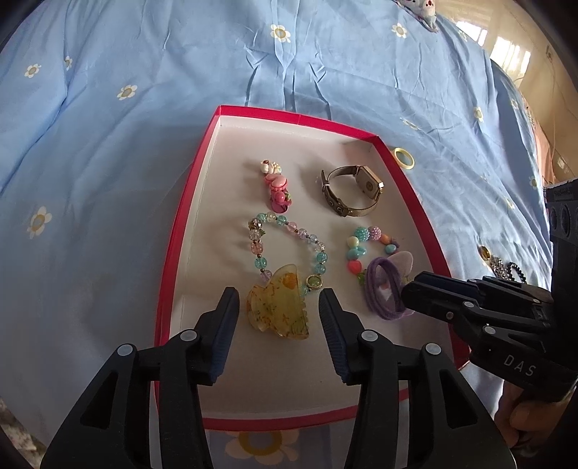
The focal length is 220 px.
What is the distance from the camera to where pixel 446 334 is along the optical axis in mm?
135

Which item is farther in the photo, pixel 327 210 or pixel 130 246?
pixel 327 210

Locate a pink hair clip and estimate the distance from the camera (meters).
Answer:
(278, 187), 0.181 meters

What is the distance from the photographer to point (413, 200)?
0.198 metres

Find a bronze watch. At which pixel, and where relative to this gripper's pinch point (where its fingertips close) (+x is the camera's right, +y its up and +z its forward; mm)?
[352, 191], offset (74, 81, 81)

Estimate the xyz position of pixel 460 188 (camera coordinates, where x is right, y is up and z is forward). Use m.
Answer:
(0.300, 0.081, 0.270)

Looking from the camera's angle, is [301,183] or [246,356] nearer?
[246,356]

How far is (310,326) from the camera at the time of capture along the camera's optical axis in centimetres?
13.5

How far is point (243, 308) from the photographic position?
13.4 cm

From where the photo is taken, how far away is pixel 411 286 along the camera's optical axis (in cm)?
12.3

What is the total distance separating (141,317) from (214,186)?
0.121 meters

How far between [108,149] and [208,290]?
0.828 feet

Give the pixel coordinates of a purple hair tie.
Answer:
(387, 289)

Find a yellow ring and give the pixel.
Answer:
(404, 157)

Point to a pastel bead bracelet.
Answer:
[285,245]

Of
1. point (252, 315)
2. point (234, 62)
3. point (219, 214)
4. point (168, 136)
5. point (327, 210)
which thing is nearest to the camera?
point (252, 315)

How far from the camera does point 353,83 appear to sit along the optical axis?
0.369 meters

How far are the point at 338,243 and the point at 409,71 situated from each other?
0.524 m

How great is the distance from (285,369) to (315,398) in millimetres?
28

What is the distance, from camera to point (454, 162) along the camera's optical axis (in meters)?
0.310

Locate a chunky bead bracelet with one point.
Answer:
[365, 245]

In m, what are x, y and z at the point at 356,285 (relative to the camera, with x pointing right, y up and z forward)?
(0.058, -0.036, 0.157)

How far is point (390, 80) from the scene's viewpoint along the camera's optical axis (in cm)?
37.1
